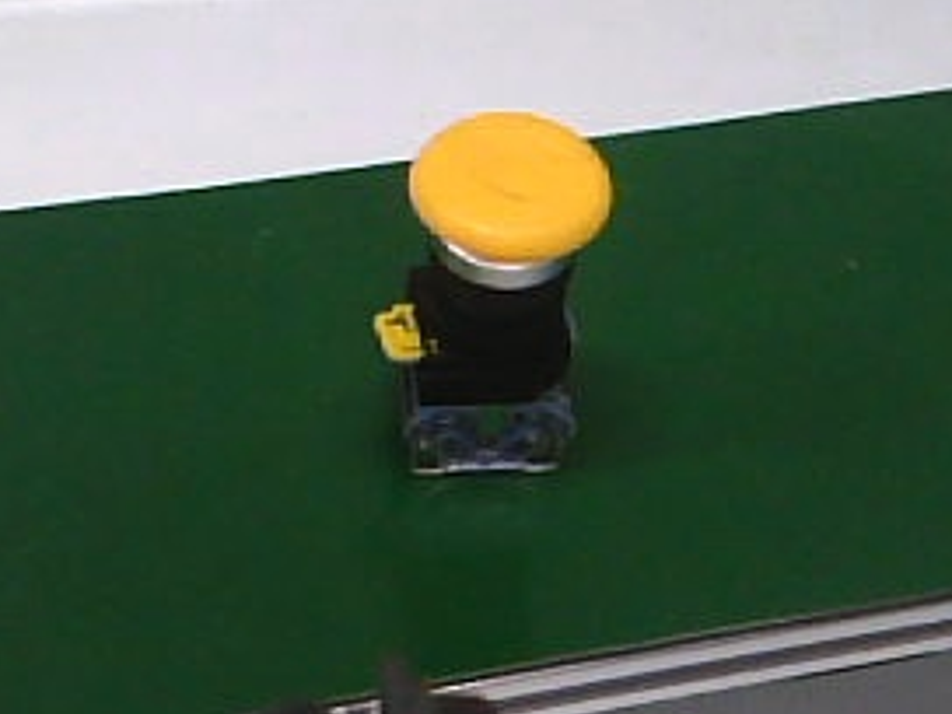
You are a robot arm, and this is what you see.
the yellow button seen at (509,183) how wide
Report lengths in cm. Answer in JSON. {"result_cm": 3.7}
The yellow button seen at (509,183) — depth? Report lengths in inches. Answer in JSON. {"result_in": 12.6}
